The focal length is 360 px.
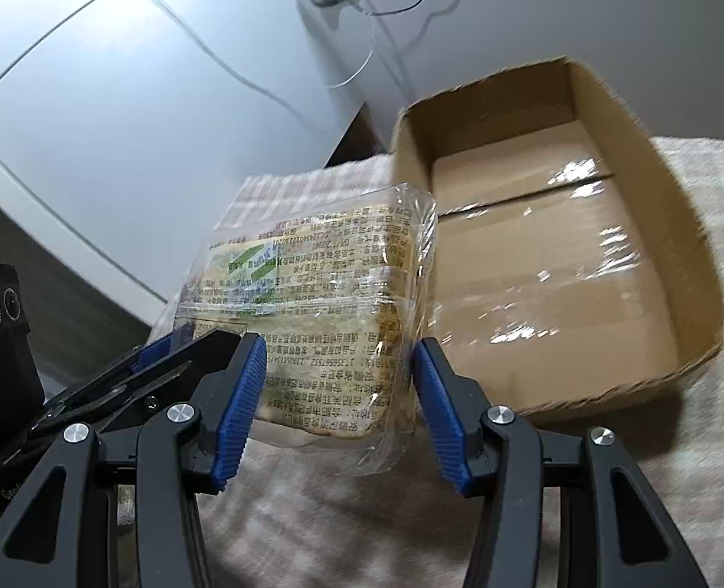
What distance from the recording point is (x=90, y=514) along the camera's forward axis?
0.143 ft

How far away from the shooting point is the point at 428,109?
28.8cm

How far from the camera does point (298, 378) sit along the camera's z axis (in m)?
0.113

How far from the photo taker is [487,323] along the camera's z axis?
0.220 m

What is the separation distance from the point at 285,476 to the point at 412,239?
0.655 ft

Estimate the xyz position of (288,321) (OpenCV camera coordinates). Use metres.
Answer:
(-0.025, 0.010, 0.121)

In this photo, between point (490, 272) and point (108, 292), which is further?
point (108, 292)

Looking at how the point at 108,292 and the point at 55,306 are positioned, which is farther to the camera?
the point at 55,306

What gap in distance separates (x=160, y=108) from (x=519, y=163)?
47.0 cm

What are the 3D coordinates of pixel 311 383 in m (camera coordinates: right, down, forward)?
(-0.015, 0.028, 0.110)

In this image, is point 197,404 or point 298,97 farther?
point 298,97

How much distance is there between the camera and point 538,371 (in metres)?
0.186

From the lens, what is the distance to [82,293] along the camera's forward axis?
455 mm

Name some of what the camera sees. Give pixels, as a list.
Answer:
- cardboard box (686, 226)

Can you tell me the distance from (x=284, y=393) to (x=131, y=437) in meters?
0.055

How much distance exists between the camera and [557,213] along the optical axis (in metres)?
0.231

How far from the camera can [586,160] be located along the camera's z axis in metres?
0.236

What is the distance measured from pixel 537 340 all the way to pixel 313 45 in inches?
28.47
